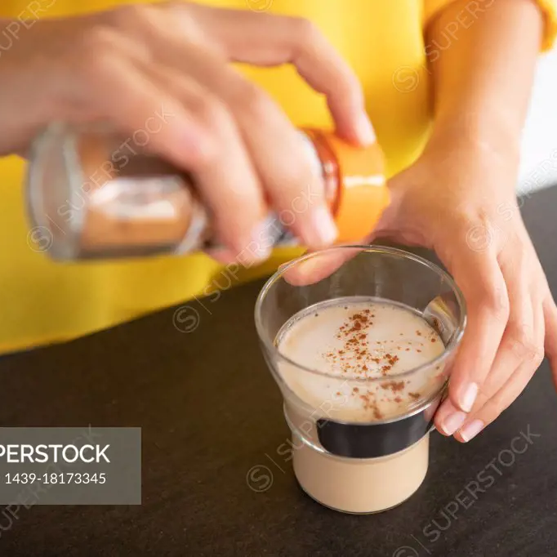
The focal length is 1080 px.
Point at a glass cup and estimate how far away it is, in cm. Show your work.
Pixel: (373, 372)
Edge pixels: (360, 246), (360, 512)
Apparent size = 512 - 246 = 266 px
Actual size ≈ 11.2 cm
Depth = focal length × actual size / apparent size = 1080 × 11.2 / 266 = 45.5 cm
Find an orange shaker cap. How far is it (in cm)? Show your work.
Pixel: (358, 187)
Edge pixels: (353, 144), (361, 239)
Apparent size = √((361 - 353)² + (239 - 144)²) = 95 px
Actual size ≈ 3.3 cm
Depth = focal length × actual size / apparent size = 1080 × 3.3 / 95 = 37.5 cm
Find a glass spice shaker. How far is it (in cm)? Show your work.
Pixel: (166, 198)
Edge pixels: (28, 198), (389, 193)
Apparent size = √((389 - 28)² + (198 - 193)²) = 361 px
Actual size ≈ 11.4 cm
Depth = focal length × actual size / apparent size = 1080 × 11.4 / 361 = 34.1 cm
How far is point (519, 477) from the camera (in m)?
0.474
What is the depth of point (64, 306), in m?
0.613
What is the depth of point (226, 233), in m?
0.354
